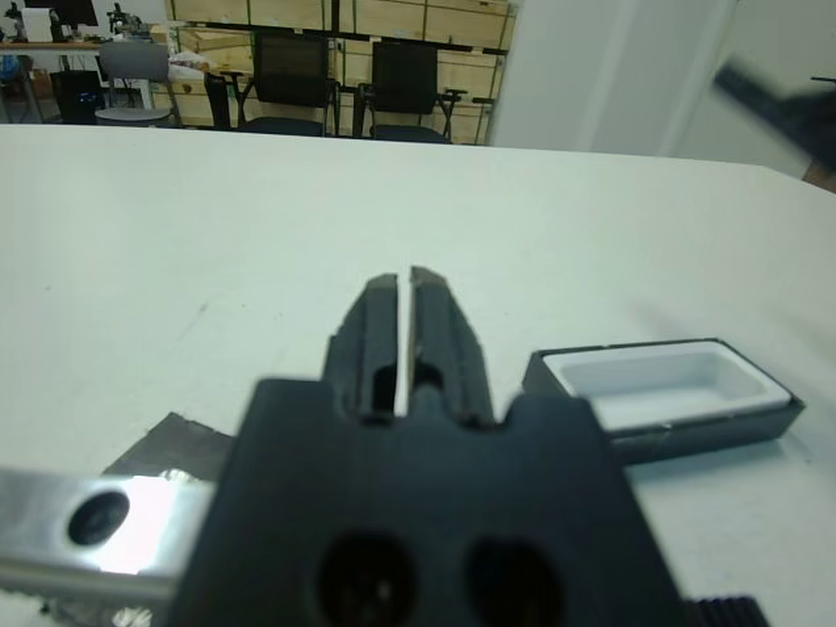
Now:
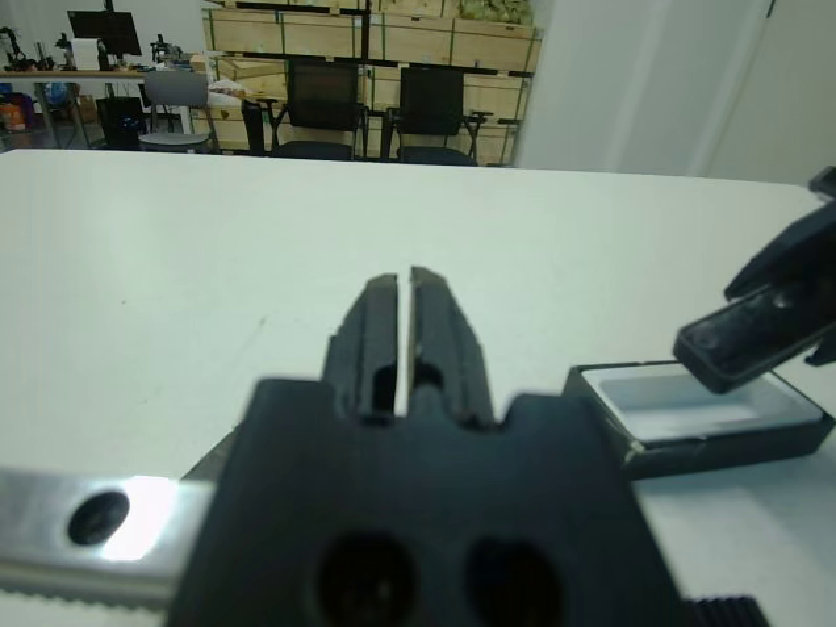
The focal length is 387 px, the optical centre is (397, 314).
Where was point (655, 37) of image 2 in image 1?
[628, 16]
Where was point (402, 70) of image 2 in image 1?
[374, 44]
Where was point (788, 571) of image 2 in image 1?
[755, 565]
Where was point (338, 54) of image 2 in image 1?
[307, 26]
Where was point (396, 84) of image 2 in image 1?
[368, 59]
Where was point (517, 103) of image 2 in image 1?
[491, 81]
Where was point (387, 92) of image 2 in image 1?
[358, 67]
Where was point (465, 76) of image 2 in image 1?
[439, 52]
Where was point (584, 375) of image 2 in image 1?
[545, 360]
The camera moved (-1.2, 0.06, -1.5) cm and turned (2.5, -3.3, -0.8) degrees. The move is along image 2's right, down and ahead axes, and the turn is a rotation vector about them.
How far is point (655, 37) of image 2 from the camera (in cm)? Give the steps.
Match in image 1: (628, 16)
Lens distortion: small
Corrected for the turn = (628, 16) rotated by (-2.5, 3.3, 0.8) degrees = (655, 35)
Shift in y = 35 - 37 = -2 px, too small to triangulate
Estimated depth ≈ 208.9 cm
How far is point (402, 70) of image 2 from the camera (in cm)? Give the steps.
Match in image 1: (374, 44)
Lens distortion: small
Corrected for the turn = (374, 44) rotated by (-2.5, 3.3, 0.8) degrees = (400, 69)
Shift in x = 400 - 402 = -2 px, too small to triangulate
Estimated depth ≈ 221.9 cm
